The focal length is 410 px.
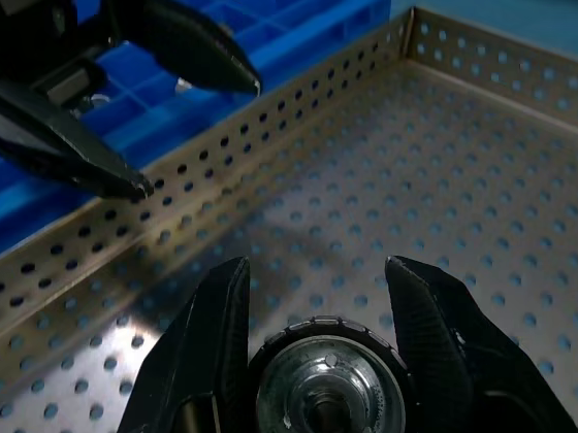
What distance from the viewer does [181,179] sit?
233 mm

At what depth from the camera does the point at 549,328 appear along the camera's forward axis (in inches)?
7.47

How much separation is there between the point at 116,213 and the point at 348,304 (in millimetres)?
132

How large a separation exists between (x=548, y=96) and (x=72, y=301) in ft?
1.029

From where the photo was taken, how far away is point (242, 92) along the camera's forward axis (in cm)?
15.8

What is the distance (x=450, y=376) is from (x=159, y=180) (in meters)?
0.194

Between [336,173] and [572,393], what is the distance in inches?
6.27

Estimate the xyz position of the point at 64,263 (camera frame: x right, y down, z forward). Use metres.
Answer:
(-0.115, 0.024, 0.202)

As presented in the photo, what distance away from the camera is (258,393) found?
0.076 m

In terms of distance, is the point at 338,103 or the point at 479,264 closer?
the point at 479,264

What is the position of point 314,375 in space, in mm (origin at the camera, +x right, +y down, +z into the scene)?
(5, 30, 76)

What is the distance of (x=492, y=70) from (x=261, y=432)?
0.975 feet

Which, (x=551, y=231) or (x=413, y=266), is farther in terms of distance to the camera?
(x=551, y=231)

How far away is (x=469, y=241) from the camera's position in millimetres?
222

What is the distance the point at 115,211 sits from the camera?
216mm

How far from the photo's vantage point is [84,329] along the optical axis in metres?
0.195

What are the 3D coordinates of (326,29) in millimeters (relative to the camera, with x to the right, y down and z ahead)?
(24, -118, 260)

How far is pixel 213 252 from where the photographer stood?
224 millimetres

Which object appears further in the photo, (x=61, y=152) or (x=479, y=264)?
(x=479, y=264)

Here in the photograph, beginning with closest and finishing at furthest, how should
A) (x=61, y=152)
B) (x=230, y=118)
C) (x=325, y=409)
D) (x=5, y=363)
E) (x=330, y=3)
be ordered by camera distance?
(x=325, y=409)
(x=61, y=152)
(x=5, y=363)
(x=230, y=118)
(x=330, y=3)

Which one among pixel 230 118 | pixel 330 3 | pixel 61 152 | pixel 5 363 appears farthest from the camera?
pixel 330 3

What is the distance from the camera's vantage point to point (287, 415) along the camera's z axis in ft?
0.241

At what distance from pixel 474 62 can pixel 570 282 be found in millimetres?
169
